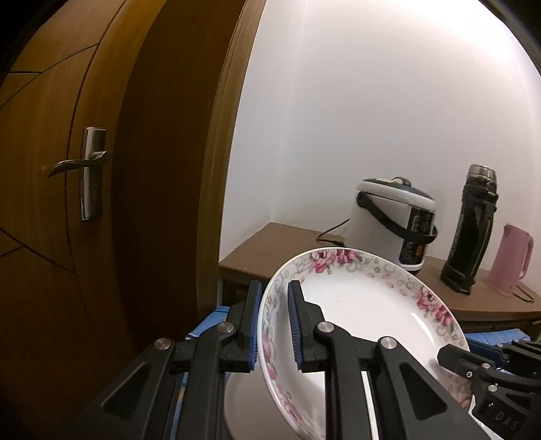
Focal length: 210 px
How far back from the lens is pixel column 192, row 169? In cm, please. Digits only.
24.9
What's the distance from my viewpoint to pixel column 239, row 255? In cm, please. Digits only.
41.7
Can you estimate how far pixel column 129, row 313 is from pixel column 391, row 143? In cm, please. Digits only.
91.9
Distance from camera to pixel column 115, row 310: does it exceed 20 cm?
Yes.
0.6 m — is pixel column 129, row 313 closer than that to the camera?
Yes.
